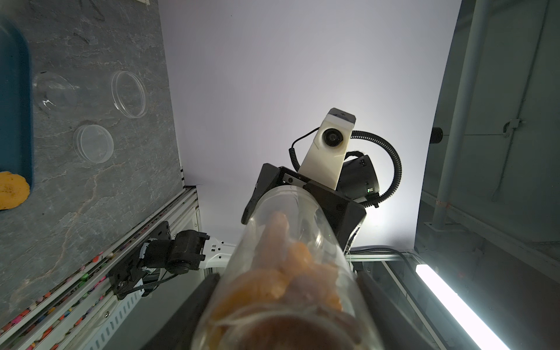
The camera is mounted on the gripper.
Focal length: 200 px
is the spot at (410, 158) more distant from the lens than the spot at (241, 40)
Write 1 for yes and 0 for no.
1
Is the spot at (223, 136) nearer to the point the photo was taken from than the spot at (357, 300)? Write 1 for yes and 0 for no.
0
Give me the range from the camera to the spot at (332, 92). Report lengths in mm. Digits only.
683
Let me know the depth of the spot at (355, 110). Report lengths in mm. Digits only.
701
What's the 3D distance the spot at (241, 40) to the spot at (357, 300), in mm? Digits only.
732
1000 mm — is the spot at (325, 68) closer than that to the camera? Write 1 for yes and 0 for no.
1
